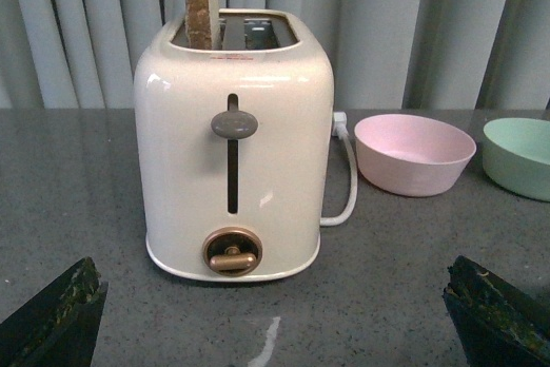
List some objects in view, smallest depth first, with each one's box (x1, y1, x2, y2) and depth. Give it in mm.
1. cream toaster: [135, 9, 333, 282], 236 mm
2. pink bowl: [354, 114, 476, 196], 478 mm

